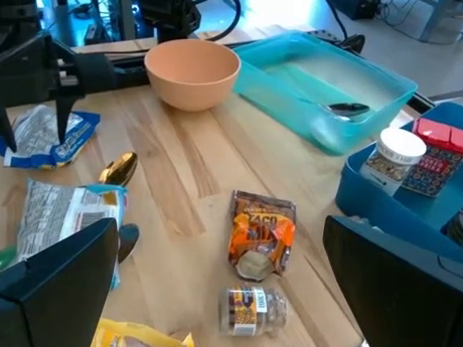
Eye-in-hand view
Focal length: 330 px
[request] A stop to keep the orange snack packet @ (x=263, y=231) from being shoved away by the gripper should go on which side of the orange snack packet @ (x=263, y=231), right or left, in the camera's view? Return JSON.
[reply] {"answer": "right"}
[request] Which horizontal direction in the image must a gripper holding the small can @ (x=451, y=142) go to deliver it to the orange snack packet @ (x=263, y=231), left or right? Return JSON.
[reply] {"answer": "left"}
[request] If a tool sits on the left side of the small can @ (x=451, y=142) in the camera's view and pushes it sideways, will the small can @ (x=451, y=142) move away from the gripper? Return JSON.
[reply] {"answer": "yes"}
